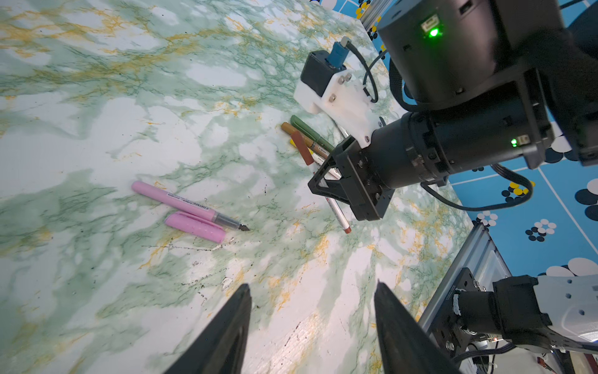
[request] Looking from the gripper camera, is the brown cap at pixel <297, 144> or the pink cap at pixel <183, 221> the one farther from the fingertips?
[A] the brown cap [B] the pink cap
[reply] [A] the brown cap
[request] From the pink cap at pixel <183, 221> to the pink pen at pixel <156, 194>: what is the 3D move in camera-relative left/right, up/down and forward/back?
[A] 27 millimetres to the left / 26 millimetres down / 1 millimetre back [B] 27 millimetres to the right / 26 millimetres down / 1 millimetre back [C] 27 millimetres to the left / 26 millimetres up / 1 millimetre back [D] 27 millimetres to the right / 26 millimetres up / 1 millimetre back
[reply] [C] 27 millimetres to the left / 26 millimetres up / 1 millimetre back
